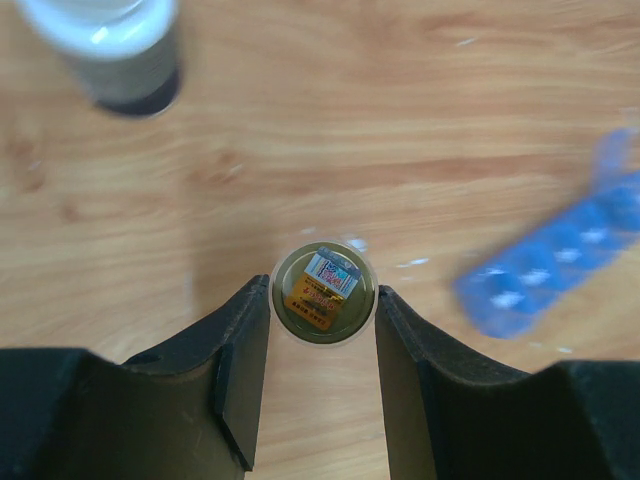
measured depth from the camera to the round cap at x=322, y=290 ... 14 centimeters
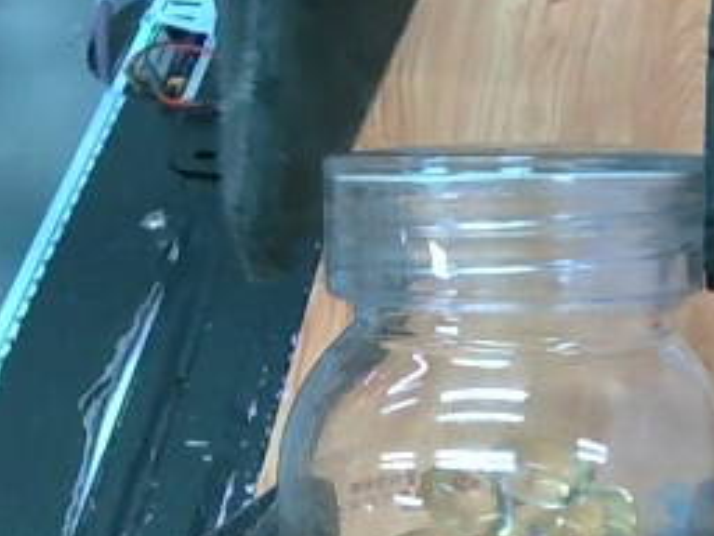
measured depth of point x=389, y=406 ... 10 centimeters
